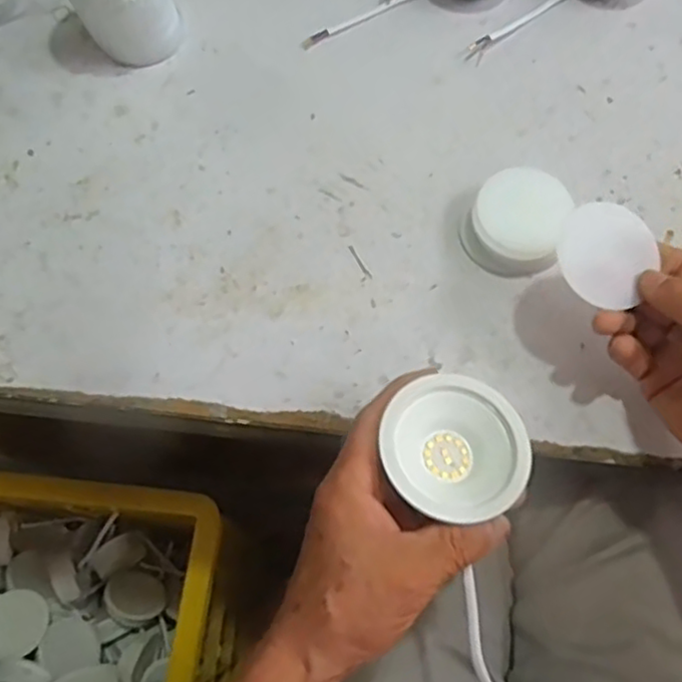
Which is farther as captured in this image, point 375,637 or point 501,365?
point 501,365

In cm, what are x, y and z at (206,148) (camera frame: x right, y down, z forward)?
(-9.0, -12.8, 46.5)

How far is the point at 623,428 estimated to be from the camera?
0.394 m

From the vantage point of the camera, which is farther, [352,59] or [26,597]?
[26,597]

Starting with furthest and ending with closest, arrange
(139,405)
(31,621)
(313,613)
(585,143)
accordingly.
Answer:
1. (31,621)
2. (585,143)
3. (139,405)
4. (313,613)

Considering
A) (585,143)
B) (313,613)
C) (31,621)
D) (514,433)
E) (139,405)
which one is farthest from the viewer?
(31,621)

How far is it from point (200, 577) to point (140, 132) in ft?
1.381

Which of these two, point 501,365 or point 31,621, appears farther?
point 31,621

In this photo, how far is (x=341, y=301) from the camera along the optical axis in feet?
1.399

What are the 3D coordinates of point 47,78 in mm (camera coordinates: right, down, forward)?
(-202, -181, 483)

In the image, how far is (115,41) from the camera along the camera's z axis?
1.521 ft

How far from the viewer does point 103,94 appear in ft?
1.572

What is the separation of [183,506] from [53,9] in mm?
444

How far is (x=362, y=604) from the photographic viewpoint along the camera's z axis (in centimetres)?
29.9

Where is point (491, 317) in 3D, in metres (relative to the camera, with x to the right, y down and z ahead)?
(0.092, -0.014, 0.422)

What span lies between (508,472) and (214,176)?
0.268m

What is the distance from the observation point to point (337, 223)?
444mm

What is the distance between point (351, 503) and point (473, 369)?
0.434 ft

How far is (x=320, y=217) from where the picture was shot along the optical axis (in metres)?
0.446

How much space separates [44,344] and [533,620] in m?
0.346

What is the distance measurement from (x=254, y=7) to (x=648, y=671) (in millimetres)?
504

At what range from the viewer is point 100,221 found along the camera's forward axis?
0.448 m

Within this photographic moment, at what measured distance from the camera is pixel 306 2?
0.500 metres
